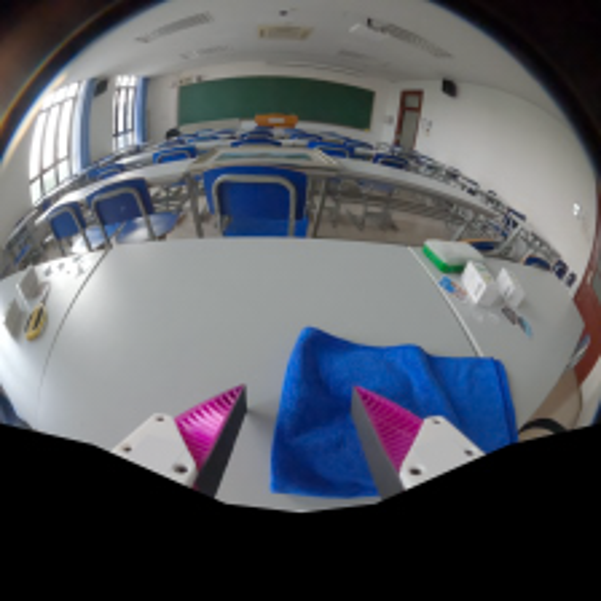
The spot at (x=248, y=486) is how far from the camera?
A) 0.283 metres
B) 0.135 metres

B)

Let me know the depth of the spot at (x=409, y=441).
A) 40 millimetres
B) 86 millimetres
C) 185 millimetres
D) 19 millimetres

B)

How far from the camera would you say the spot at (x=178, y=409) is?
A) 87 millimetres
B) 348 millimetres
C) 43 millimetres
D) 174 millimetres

D)

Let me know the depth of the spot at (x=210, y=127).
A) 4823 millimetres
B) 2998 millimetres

A)

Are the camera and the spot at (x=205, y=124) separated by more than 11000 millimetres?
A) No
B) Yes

A)

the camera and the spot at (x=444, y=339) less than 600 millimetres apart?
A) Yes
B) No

A)

